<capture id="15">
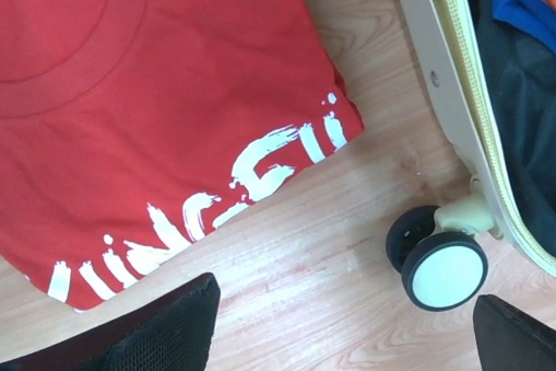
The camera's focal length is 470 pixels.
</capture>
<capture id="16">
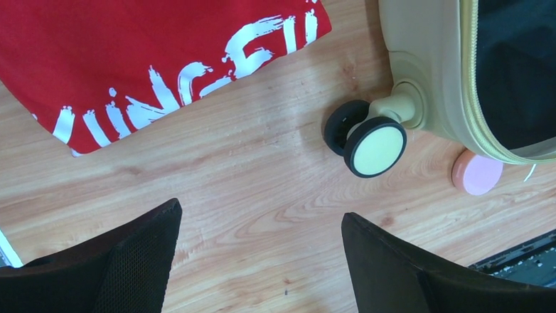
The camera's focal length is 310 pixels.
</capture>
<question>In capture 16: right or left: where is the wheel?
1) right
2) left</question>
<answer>1</answer>
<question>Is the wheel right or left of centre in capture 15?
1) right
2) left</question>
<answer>1</answer>
